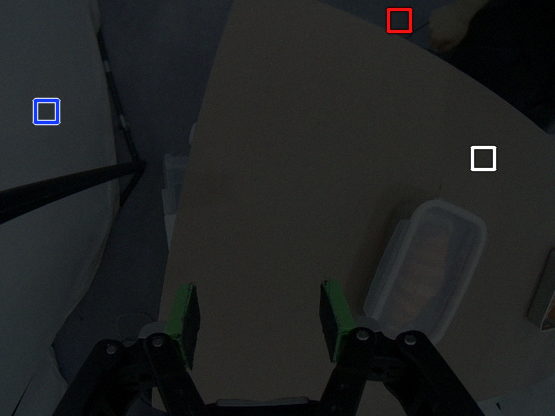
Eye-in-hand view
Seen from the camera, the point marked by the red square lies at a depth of 122 cm.
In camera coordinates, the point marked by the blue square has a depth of 78 cm.
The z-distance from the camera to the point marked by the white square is 39 cm.
